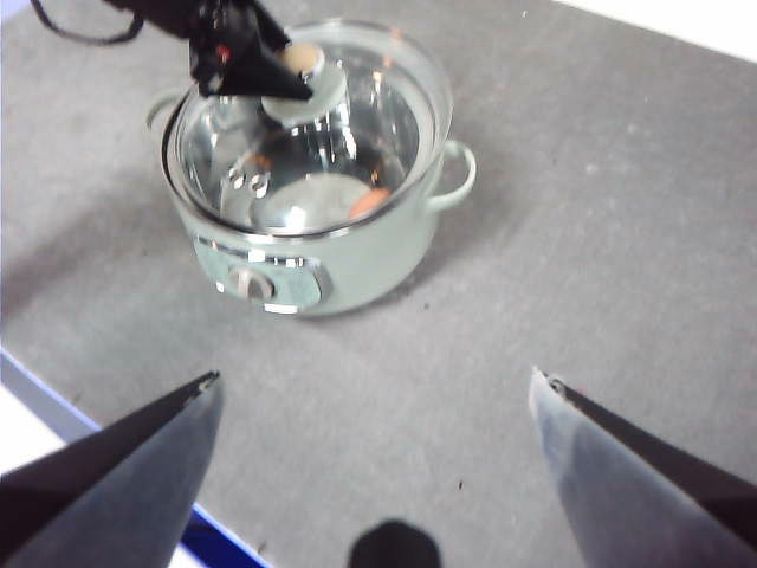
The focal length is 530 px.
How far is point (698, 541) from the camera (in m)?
0.077
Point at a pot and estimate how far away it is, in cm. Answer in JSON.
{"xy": [309, 201], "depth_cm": 56.7}
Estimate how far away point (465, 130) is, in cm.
63.8
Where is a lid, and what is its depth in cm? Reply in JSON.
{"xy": [272, 166], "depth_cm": 56.5}
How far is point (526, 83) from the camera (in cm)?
67.5
